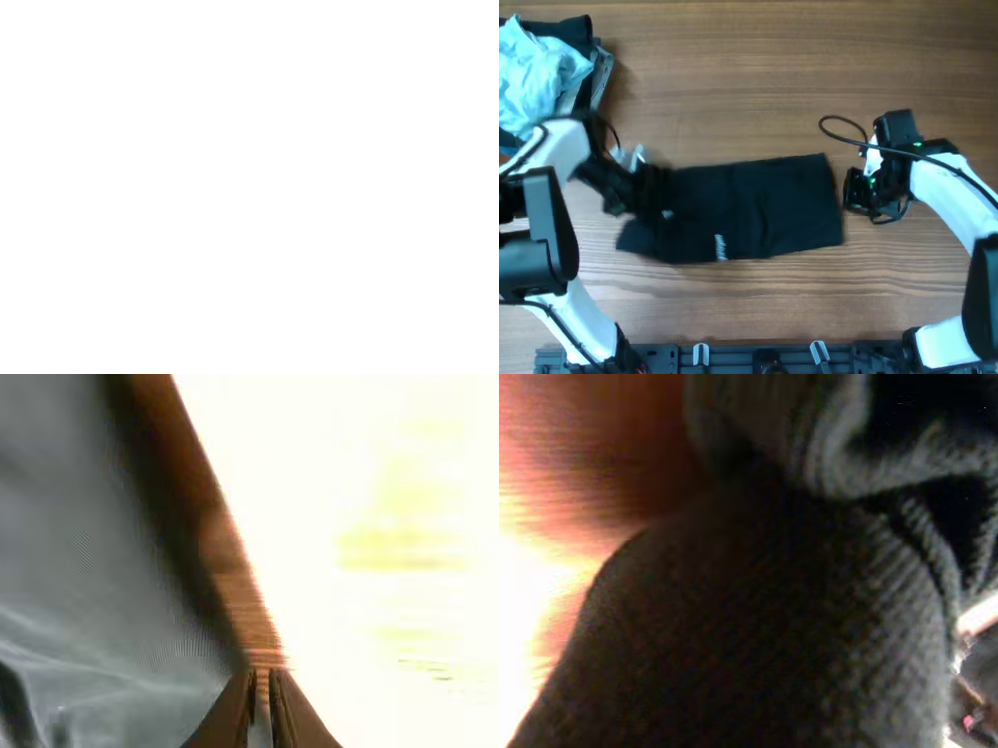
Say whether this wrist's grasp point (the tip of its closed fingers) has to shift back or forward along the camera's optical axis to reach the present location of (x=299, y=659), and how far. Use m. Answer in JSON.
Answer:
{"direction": "forward", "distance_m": 0.035}

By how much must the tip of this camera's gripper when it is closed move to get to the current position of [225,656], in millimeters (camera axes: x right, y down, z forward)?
(-13, 5, 45)

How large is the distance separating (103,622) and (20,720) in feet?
0.47

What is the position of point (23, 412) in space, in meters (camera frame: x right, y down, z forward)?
(-0.078, -0.052, 0.119)

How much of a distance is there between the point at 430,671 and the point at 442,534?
50mm

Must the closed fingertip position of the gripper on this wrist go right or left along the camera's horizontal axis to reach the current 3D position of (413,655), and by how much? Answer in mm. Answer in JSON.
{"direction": "right", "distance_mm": 52}

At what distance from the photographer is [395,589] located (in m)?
0.10

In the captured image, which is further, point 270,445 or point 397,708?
point 397,708

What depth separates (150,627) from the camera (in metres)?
0.15

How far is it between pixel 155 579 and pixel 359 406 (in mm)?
96

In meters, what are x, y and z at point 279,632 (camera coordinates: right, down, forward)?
(0.011, 0.027, 0.127)

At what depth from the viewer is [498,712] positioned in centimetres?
11.0

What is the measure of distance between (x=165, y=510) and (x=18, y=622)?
0.408 ft

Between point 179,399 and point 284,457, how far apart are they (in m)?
0.04

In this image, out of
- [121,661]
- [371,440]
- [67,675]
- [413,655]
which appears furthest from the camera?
[67,675]

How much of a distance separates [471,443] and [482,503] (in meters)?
0.02

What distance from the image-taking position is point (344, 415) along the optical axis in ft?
0.28

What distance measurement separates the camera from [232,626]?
0.13 meters

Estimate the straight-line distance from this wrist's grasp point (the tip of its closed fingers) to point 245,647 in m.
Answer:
0.04

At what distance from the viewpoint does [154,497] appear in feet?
0.39

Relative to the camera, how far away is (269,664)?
13.4 centimetres

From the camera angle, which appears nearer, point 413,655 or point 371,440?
point 371,440

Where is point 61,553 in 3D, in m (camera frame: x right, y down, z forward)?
(-0.082, -0.003, 0.149)

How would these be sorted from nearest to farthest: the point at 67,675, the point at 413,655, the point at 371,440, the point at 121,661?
the point at 371,440 < the point at 413,655 < the point at 121,661 < the point at 67,675

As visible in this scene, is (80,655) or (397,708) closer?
(397,708)

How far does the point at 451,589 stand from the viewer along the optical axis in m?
0.10

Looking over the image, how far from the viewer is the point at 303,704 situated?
70 millimetres
